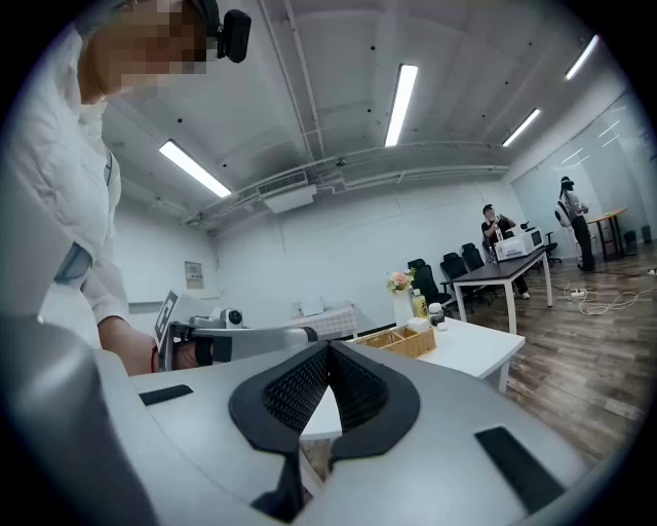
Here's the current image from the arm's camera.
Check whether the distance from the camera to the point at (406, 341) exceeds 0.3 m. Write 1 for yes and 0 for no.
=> 1
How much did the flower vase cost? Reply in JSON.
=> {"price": null, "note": "can't tell from the photo"}
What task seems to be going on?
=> Someone in a white jacket seems to be handling a robot or gripper device beside a white table.
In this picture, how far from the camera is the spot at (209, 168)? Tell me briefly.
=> 1.94 m, roughly.
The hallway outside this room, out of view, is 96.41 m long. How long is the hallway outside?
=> The hallway outside is 96.41 m long.
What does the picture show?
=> A fisheye view from a robot or gripper camera shows a white-walled room with tables, black chairs, a person close by in a white jacket, and two people in the background.
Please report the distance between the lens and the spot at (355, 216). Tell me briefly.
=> The depth is 3.05 m.
